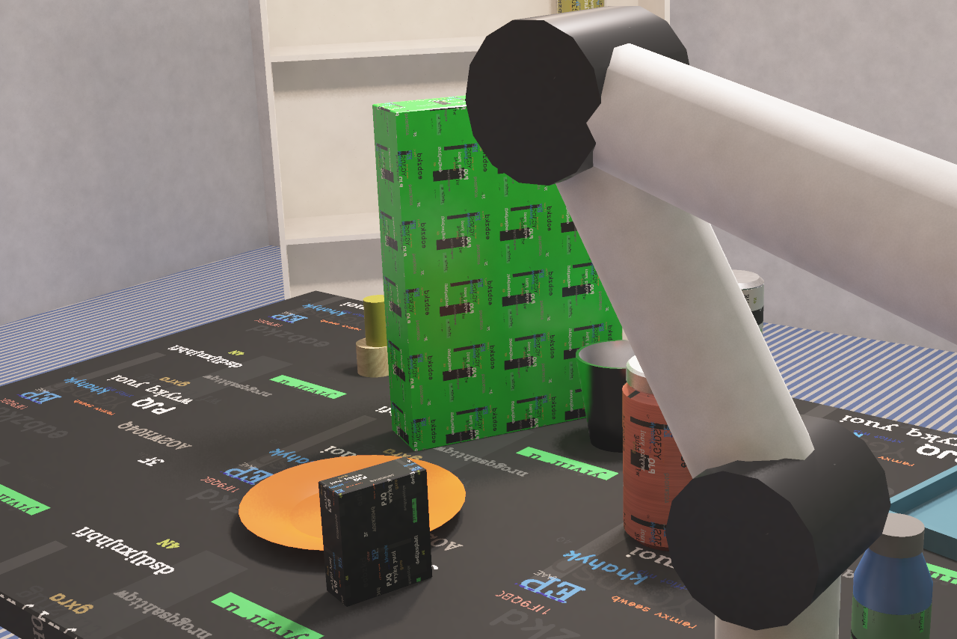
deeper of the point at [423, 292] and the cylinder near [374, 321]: the cylinder near [374, 321]
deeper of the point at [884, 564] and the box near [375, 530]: the box near [375, 530]
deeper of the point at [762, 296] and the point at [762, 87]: the point at [762, 87]
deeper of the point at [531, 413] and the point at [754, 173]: the point at [531, 413]
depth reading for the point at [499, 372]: 117 cm
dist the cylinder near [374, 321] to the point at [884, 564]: 69 cm
